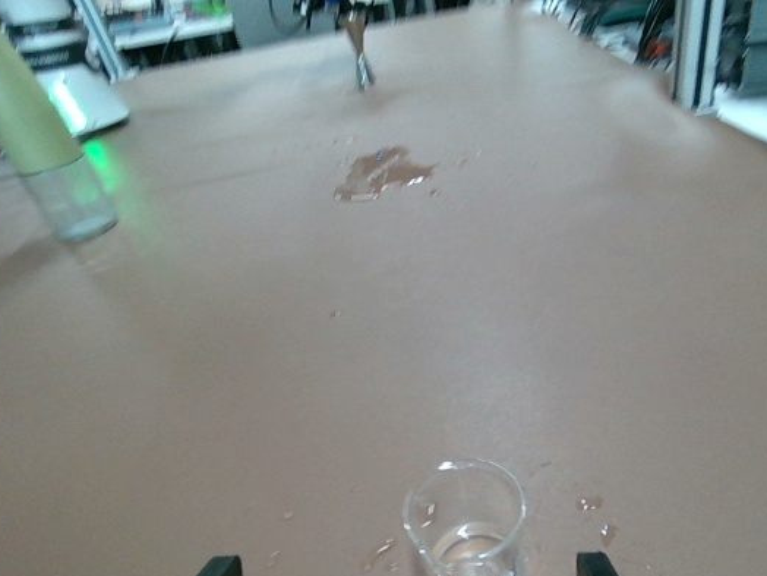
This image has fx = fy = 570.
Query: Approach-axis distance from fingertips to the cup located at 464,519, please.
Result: Roughly 12.7 cm
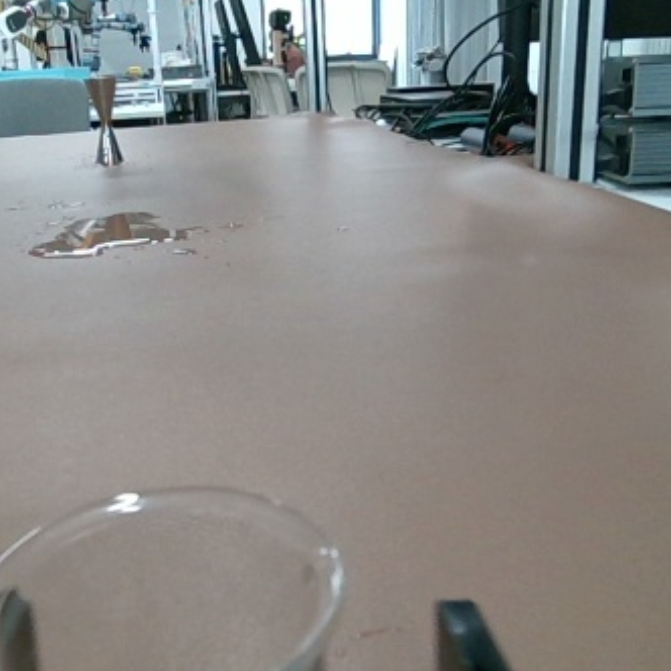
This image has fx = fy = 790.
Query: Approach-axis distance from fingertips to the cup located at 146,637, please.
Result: Roughly 1.4 cm
